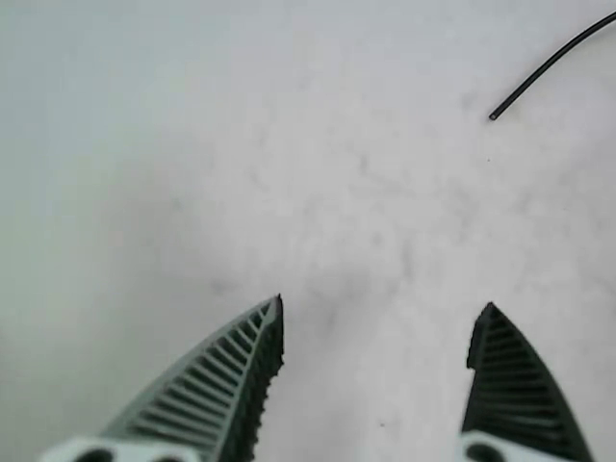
(1) How far away from the viewer does point (x=142, y=182) sit?
a. 19 cm
b. 29 cm
Solution: a. 19 cm
(2) What's the z-distance of point (x=293, y=248) from the camera?
a. 9 cm
b. 71 cm
c. 35 cm
d. 17 cm
Solution: d. 17 cm
(3) How far does point (x=466, y=378) lie from the point of view of this shot?
a. 8 cm
b. 29 cm
c. 15 cm
Solution: c. 15 cm
